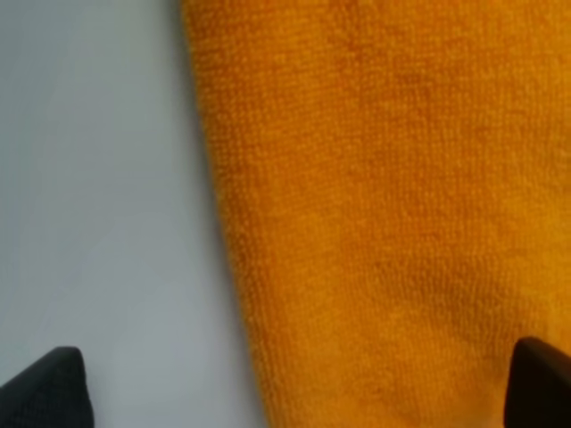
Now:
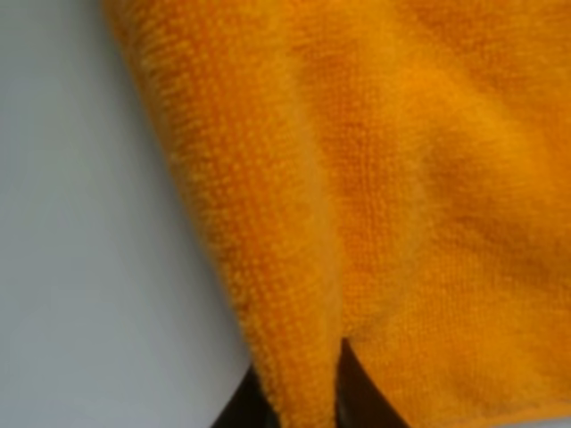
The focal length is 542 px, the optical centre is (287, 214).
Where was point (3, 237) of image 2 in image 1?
[43, 141]
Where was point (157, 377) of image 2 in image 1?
[179, 306]
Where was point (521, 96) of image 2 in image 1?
out of view
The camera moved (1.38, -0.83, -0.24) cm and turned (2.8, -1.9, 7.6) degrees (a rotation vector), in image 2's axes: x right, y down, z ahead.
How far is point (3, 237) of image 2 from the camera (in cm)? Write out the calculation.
Same point in image 1: (43, 141)
Lens distortion: small
Without the rotation = (43, 141) rotated by (-2.8, 1.9, -7.6) degrees = (60, 200)
Disparity in x = 60 - 3 = 57 px
Pixels from centre = 60 - 287 = -227 px
Depth = (focal length * move right - pixels from centre * move ahead) / disparity = (542 * 1.38 - (-227) * (-0.24)) / 57 = (747.96 - 54.48) / 57 = 693.48 / 57 = 12.2 cm
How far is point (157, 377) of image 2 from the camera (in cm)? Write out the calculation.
Same point in image 1: (179, 306)
Lens distortion: small
Without the rotation = (179, 306) rotated by (-2.8, 1.9, -7.6) degrees = (211, 345)
Disparity in x = 211 - 157 = 54 px
Pixels from centre = 211 - 287 = -76 px
Depth = (focal length * move right - pixels from centre * move ahead) / disparity = (542 * 1.38 - (-76) * (-0.24)) / 54 = (747.96 - 18.24) / 54 = 729.72 / 54 = 13.5 cm
